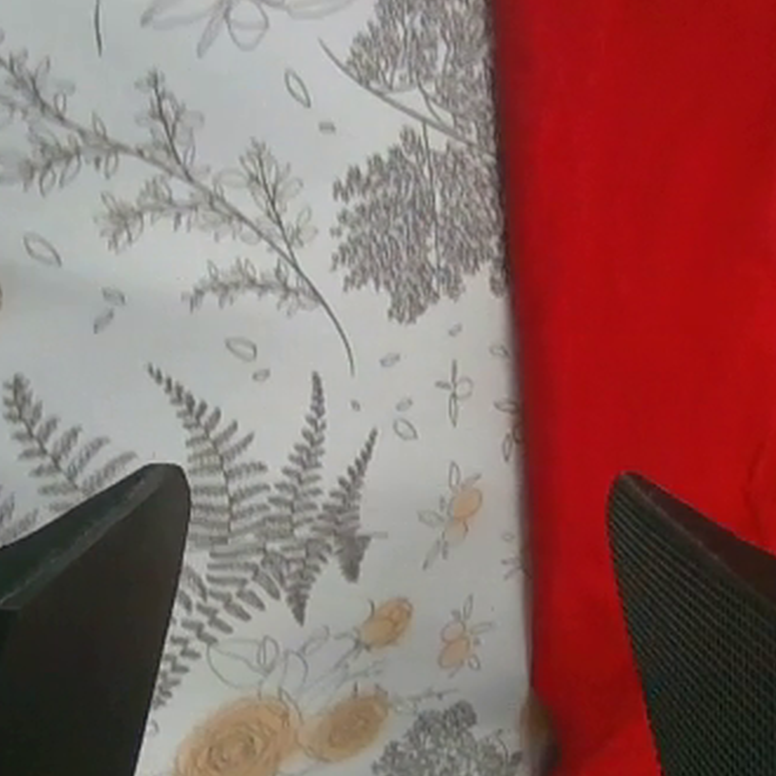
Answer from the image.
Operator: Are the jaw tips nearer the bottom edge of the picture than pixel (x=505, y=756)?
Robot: No
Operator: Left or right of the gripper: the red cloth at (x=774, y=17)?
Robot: Right
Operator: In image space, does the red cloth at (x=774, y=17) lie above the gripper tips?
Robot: Yes
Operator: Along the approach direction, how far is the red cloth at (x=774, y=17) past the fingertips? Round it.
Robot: 16 centimetres
